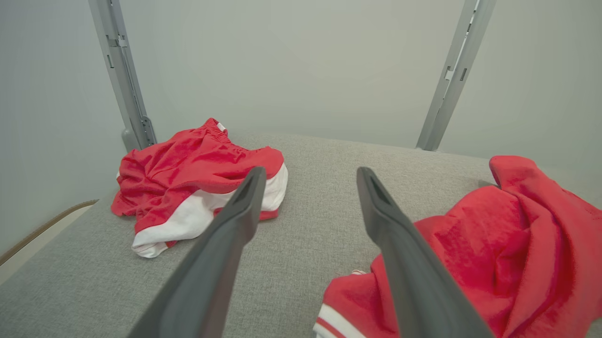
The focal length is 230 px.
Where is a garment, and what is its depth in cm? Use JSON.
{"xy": [197, 174], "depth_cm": 24.9}
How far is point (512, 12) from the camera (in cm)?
54.6
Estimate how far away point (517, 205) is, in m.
0.222
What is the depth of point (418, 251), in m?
0.065
